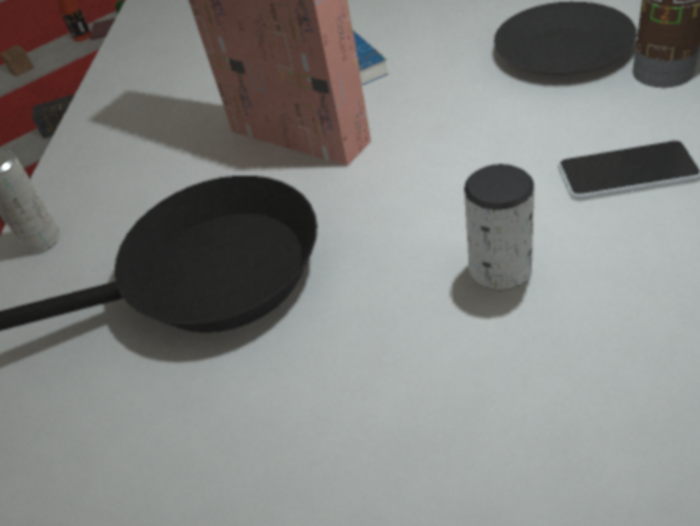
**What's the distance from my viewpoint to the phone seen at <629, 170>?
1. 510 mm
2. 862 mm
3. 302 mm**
2.

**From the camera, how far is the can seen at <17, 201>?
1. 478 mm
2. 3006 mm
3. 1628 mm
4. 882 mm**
4.

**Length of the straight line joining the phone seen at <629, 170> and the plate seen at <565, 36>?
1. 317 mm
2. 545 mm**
1.

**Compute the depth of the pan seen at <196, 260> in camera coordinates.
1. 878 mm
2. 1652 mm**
1.

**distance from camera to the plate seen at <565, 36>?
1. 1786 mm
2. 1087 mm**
2.

